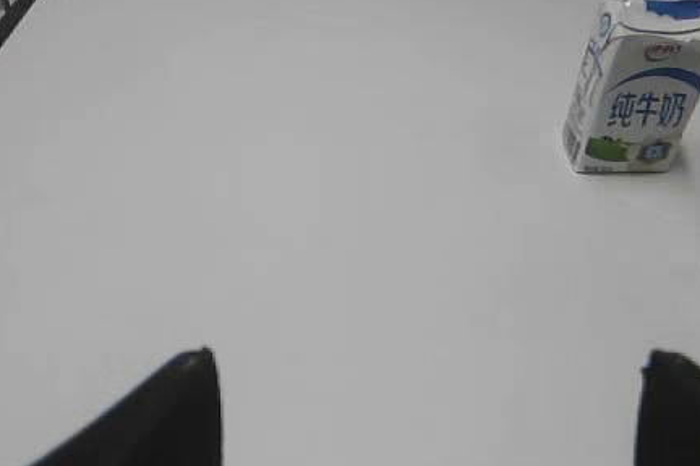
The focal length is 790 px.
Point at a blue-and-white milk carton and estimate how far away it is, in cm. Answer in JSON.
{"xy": [639, 88], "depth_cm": 47.3}
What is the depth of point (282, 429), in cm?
38.0
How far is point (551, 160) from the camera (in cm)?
53.0
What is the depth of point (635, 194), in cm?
51.3
